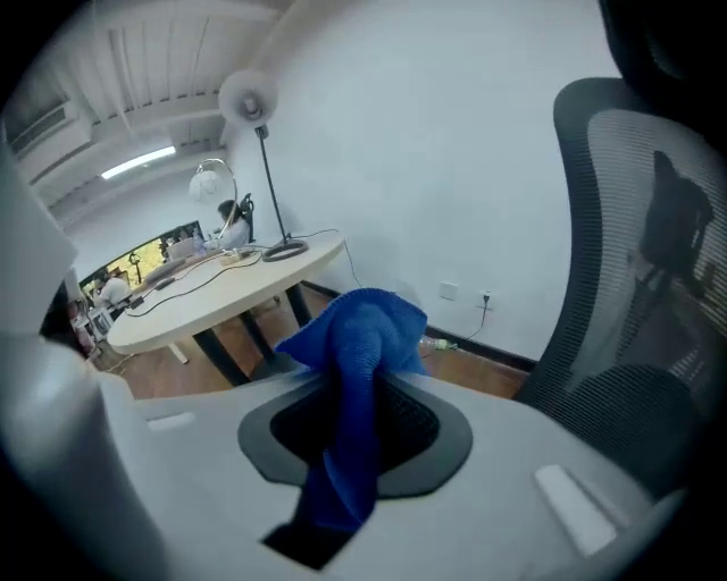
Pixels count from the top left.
Query: The spot at <298, 299> is how far from the camera (metres)? Roughly is fine.
Result: ~0.71 m
